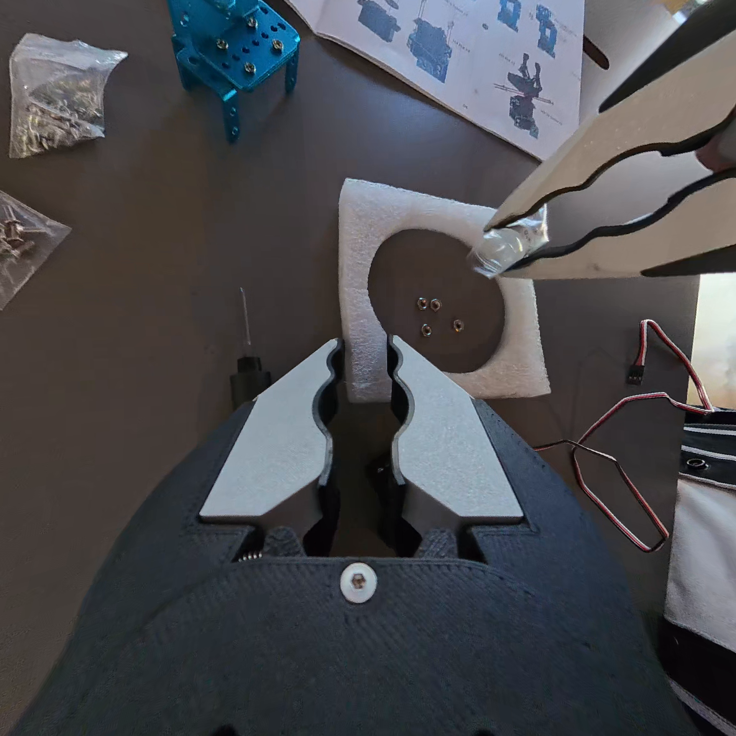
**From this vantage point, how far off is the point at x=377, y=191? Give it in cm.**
Maybe 16.9 centimetres.

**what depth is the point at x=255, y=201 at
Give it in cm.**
15.6 centimetres, roughly.

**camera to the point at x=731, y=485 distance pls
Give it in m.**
0.197 metres, roughly.

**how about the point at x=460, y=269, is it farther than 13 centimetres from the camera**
Yes

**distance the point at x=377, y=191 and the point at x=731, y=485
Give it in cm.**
28.6 centimetres or so.

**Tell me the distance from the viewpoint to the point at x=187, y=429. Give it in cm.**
It's 13.0 centimetres away.

